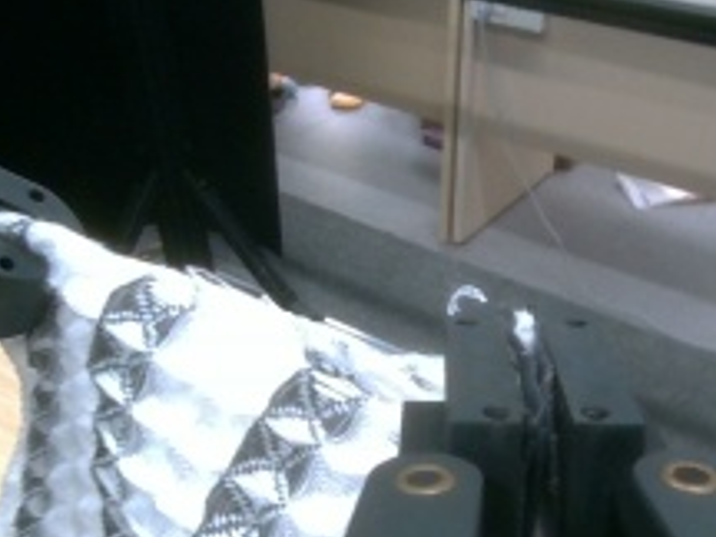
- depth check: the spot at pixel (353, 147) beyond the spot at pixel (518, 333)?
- Yes
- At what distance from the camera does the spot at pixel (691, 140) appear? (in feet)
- Roughly 4.6 feet
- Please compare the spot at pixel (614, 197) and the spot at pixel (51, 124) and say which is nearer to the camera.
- The spot at pixel (51, 124)
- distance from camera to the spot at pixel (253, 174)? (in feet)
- Roughly 5.1 feet
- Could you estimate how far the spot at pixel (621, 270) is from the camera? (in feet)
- Roughly 5.8 feet
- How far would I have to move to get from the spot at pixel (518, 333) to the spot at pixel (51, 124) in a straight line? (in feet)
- Roughly 4.7 feet
